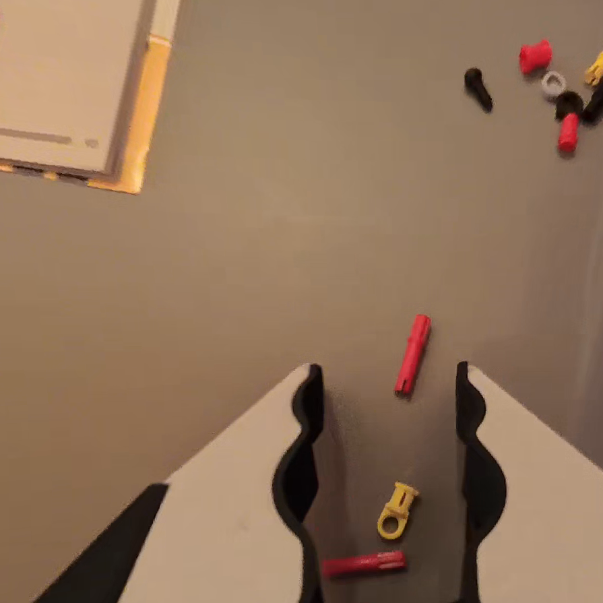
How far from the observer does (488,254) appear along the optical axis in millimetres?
167

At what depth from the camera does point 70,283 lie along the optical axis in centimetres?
17.7

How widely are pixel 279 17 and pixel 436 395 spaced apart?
0.128 metres

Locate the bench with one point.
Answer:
[100,341]

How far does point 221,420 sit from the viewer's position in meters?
0.160

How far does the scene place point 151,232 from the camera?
18.0 cm

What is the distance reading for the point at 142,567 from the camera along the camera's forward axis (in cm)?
7.6

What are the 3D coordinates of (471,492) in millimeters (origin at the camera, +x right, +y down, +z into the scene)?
(34, 38, 100)

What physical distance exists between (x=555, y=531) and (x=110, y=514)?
0.412 ft

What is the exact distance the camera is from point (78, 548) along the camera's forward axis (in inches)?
6.00

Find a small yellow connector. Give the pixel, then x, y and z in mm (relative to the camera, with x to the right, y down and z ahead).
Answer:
(395,511), at (26, 59, 140)

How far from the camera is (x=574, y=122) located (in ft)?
0.563

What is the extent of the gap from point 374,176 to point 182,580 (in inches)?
5.35

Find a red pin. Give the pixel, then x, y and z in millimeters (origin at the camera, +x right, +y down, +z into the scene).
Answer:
[412,355], at (33, 16, 155)

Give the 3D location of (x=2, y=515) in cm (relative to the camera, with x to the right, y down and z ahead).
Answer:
(-8.2, 6.1, 15.8)

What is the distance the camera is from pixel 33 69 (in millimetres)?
198
